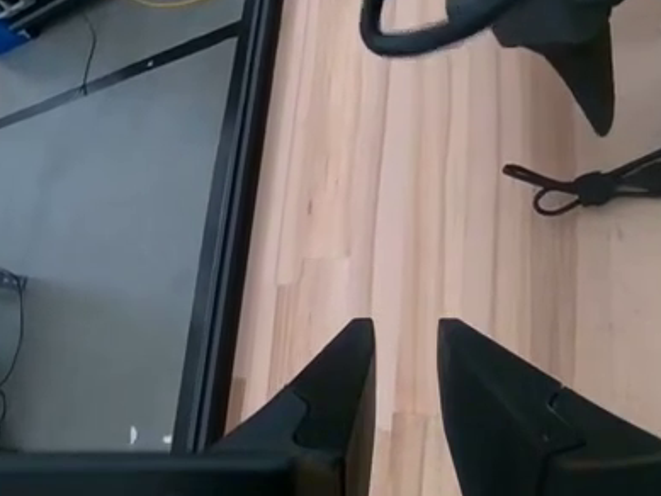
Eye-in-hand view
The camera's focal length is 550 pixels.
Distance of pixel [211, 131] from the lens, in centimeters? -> 203.3 cm
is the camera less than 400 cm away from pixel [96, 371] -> yes
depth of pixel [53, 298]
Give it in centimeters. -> 236.6 cm
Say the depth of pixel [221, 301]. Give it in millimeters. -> 471 mm
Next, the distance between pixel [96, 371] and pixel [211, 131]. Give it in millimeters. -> 974 mm
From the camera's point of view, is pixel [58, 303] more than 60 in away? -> yes
